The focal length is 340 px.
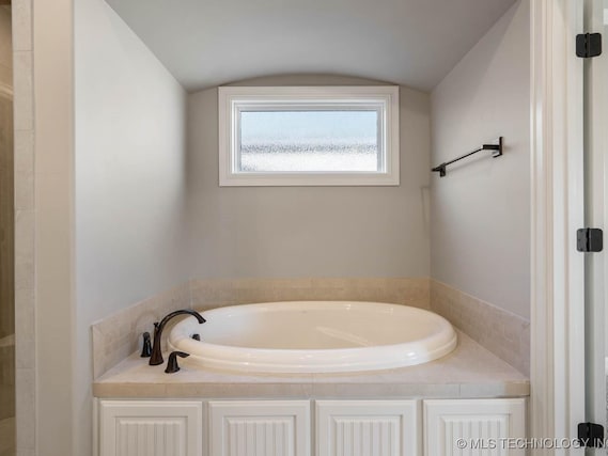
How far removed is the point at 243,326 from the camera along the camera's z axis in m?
2.10

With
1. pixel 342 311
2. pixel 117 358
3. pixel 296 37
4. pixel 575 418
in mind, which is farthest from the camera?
pixel 342 311

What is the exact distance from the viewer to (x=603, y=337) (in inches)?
44.7

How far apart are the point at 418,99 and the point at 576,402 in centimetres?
193

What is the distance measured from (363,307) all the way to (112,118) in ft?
5.59

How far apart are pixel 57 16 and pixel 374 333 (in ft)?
6.95

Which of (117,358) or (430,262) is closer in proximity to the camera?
(117,358)

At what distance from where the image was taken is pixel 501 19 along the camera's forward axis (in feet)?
4.89

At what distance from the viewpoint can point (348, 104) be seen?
2409mm

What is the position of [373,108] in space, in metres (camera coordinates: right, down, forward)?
(0.50, -0.86, 2.44)

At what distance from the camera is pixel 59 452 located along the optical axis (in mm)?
1194

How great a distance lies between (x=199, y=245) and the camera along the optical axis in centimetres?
238

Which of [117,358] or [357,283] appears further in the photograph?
[357,283]

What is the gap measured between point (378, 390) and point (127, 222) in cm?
128

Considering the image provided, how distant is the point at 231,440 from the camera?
1.23 m

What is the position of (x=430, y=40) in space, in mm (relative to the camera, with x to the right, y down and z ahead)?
(654, -974, 1754)

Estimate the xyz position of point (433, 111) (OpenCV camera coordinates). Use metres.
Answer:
(0.88, -0.79, 2.30)

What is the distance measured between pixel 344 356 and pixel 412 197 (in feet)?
4.62

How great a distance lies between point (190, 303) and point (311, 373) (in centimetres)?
133

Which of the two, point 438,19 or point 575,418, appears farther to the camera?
point 438,19

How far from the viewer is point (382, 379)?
1251 mm

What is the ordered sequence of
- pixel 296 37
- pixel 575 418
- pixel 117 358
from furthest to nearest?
1. pixel 296 37
2. pixel 117 358
3. pixel 575 418

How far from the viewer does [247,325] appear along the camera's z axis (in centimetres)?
211
